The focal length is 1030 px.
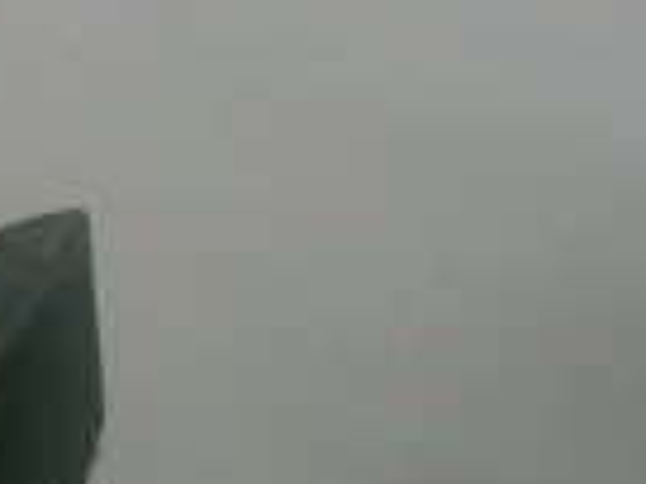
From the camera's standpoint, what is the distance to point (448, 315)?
0.158m

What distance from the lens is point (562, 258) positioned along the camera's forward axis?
0.535 feet

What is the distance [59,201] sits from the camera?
0.581ft

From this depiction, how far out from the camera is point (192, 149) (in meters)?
0.182

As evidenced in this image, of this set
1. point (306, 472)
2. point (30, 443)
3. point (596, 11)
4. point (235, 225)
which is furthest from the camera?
point (596, 11)

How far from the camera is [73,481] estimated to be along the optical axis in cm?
9.4

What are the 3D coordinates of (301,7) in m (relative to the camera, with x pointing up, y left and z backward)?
(0.045, 0.004, -0.200)

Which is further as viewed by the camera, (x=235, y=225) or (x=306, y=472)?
(x=235, y=225)

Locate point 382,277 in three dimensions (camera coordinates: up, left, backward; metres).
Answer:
(-0.006, -0.009, -0.163)

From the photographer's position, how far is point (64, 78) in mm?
194

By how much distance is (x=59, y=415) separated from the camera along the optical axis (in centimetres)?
9.0

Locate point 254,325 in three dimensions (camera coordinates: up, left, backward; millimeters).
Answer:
(-13, 11, -160)

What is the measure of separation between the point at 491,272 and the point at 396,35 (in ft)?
0.180

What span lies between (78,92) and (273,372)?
71mm

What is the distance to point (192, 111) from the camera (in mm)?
186

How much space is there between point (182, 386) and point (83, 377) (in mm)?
58

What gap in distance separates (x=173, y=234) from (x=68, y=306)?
7.8 cm

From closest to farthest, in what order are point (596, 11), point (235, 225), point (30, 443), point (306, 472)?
point (30, 443), point (306, 472), point (235, 225), point (596, 11)

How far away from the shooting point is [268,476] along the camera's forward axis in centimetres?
14.5

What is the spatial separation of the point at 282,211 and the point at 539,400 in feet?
0.173

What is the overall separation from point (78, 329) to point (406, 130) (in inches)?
3.79

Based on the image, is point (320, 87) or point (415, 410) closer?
point (415, 410)
